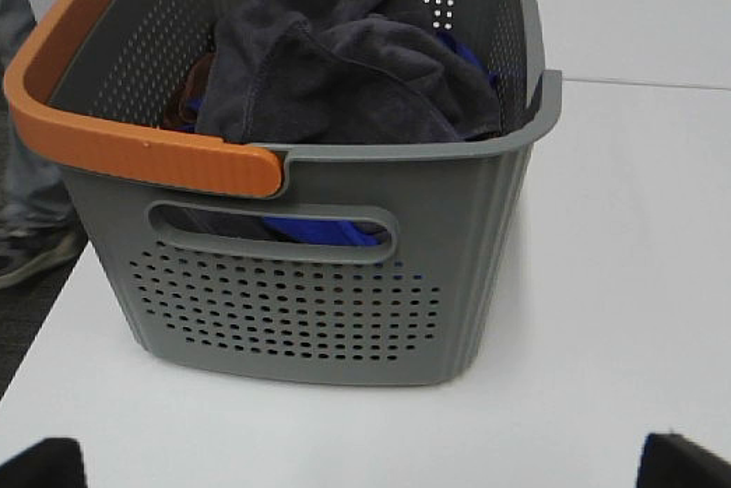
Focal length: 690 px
Would the gripper be moving away from the towel near (337, 69) if it traveled left?

No

Retreating from the towel near (337, 69): gripper down or up in the image?

Down

In the image, is the grey perforated basket near (337, 292) up or down from the towel near (337, 69)?

Down

